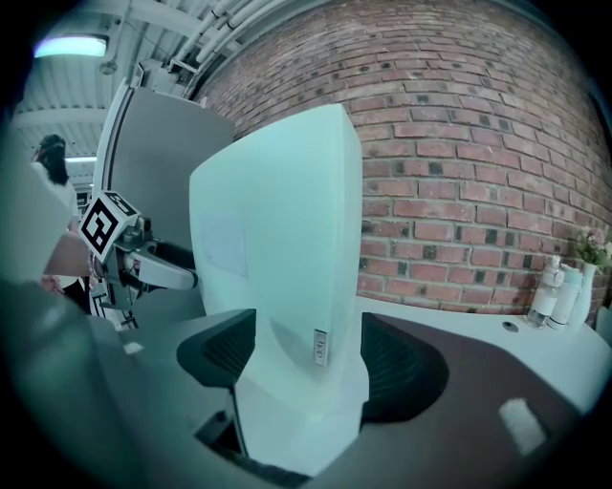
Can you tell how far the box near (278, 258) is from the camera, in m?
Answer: Approximately 0.087 meters.
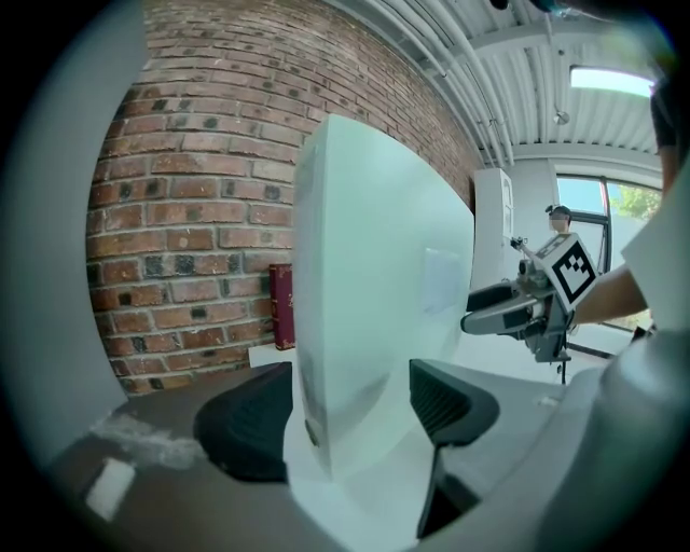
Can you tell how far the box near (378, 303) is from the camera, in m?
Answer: Approximately 0.070 meters.
